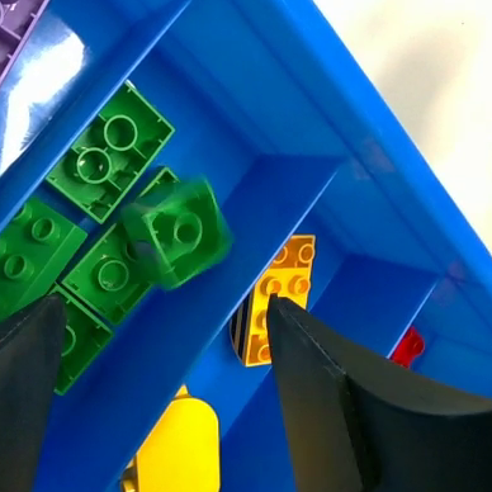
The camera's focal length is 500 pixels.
The forward distance from the fingertips along the gripper's pointing direction to the green brick @ <179, 231> is 2 inches.
